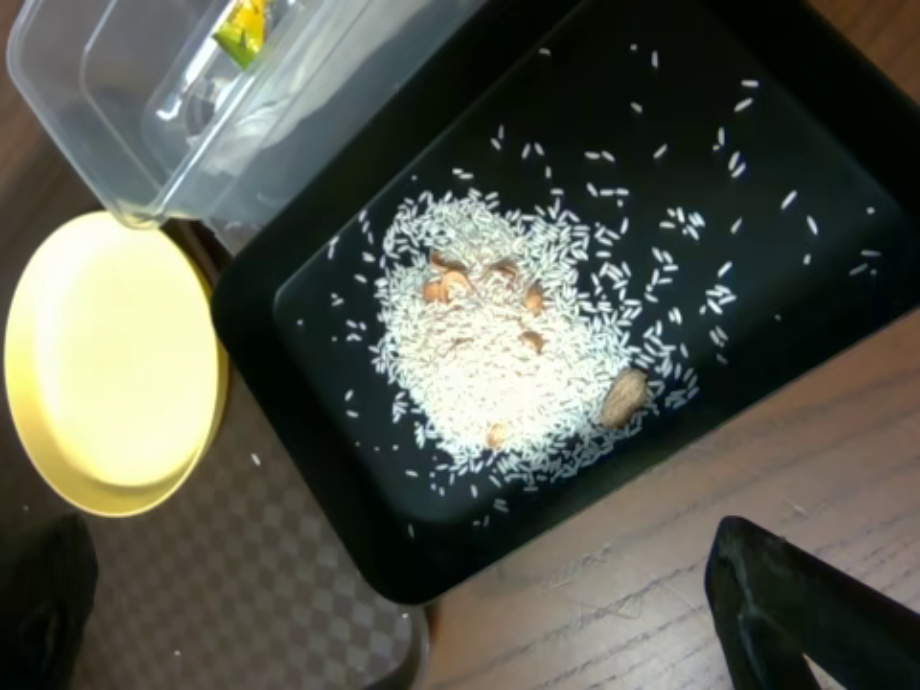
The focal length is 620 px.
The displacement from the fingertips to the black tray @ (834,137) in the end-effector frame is 17cm right, 4cm up and 18cm forward.
